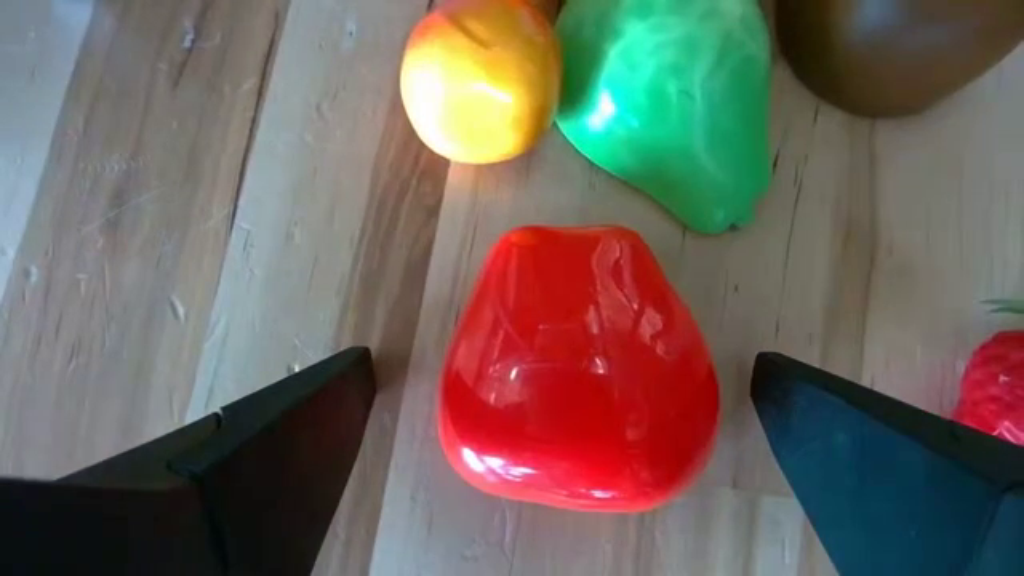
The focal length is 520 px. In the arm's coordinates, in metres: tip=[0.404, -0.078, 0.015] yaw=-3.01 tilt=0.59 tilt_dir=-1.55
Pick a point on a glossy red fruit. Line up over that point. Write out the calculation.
Glossy red fruit: pixel (580, 365)
Where the gripper would land: (563, 383)
Error right in the picture ≈ -0.001 m
Error up in the picture ≈ 0.001 m
Picture right, in the arm's axes = (cos(yaw), sin(yaw)) = (cos(-3.01), sin(-3.01)) = (-0.991, -0.131)
Picture up, in the arm's axes = (-sin(yaw), cos(yaw)) = (0.131, -0.991)
Move = error right × picture right + error up × picture up = -0.001 × (-0.991, -0.131) + 0.001 × (0.131, -0.991) = (0.001, -0.001) m
Target = tip + move = (0.404, -0.078) + (0.001, -0.001) = (0.405, -0.079) m
Distance to move = √(0.001² + (-0.001)²) = 0.001 m
Lined up to begin with (within 0.02 m)? 0.001 < 0.02, so yes
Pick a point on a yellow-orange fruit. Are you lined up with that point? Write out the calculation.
Yellow-orange fruit: pixel (479, 80)
Where the gripper would land: (563, 383)
Error right in the picture ≈ -0.018 m
Error up in the picture ≈ 0.051 m
Picture right, in the arm's axes = (cos(yaw), sin(yaw)) = (cos(-3.01), sin(-3.01)) = (-0.991, -0.131)
Picture up, in the arm's axes = (-sin(yaw), cos(yaw)) = (0.131, -0.991)
Move = error right × picture right + error up × picture up = -0.018 × (-0.991, -0.131) + 0.051 × (0.131, -0.991) = (0.025, -0.048) m
Target = tip + move = (0.404, -0.078) + (0.025, -0.048) = (0.429, -0.126) m
Distance to move = √(0.025² + (-0.048)²) = 0.054 m
Lined up (within 0.02 m)? 0.054 ≥ 0.02, so no
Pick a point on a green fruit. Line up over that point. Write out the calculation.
Green fruit: pixel (679, 104)
Where the gripper would land: (563, 383)
Error right in the picture ≈ 0.019 m
Error up in the picture ≈ 0.050 m
Picture right, in the arm's axes = (cos(yaw), sin(yaw)) = (cos(-3.01), sin(-3.01)) = (-0.991, -0.131)
Picture up, in the arm's axes = (-sin(yaw), cos(yaw)) = (0.131, -0.991)
Move = error right × picture right + error up × picture up = 0.019 × (-0.991, -0.131) + 0.050 × (0.131, -0.991) = (-0.012, -0.052) m
Target = tip + move = (0.404, -0.078) + (-0.012, -0.052) = (0.392, -0.130) m
Distance to move = √((-0.012)² + (-0.052)²) = 0.053 m
Lined up to begin with (within 0.02 m)? 0.053 ≥ 0.02, so no
